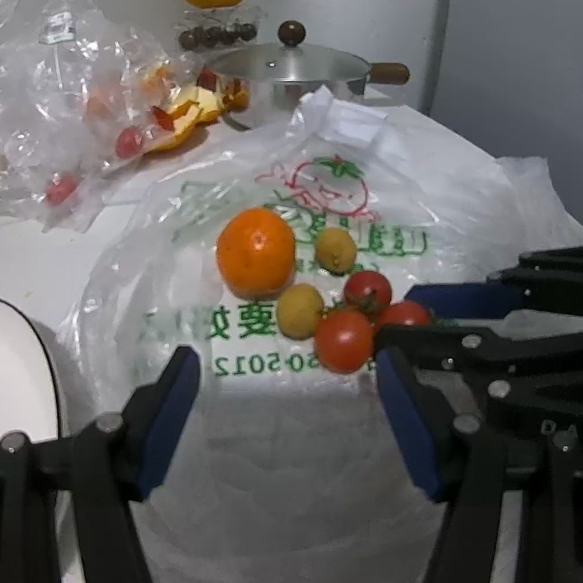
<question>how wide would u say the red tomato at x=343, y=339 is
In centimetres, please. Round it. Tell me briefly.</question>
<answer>Something like 3 cm.</answer>
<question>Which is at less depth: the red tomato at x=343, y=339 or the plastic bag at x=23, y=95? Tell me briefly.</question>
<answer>Should be the red tomato.</answer>
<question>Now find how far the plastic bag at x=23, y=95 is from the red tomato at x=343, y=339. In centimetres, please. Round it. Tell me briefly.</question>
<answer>Approximately 29 cm.</answer>
